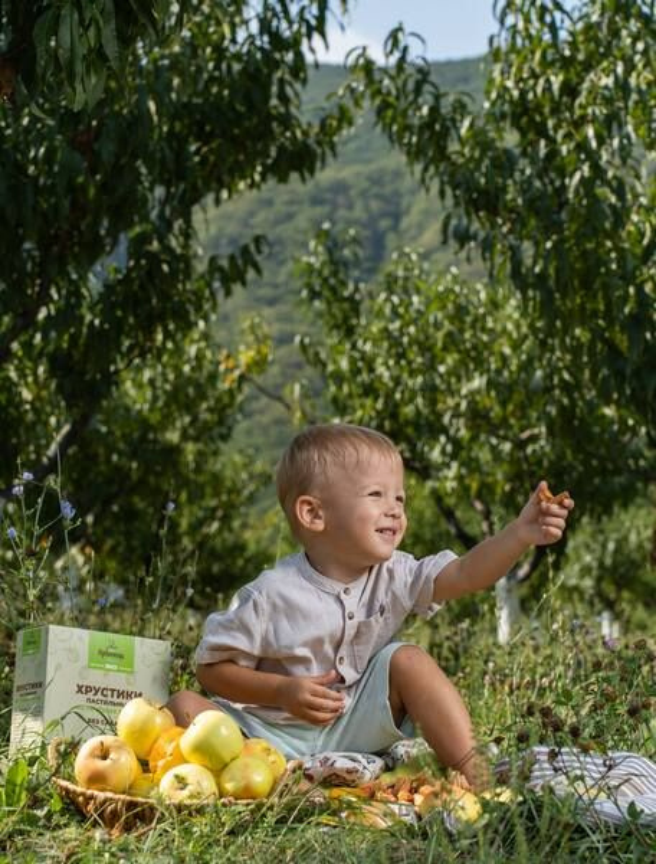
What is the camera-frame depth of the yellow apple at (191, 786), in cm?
280.1
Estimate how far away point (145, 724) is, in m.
3.102
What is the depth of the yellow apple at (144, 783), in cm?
297.5
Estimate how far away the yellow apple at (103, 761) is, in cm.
291.0
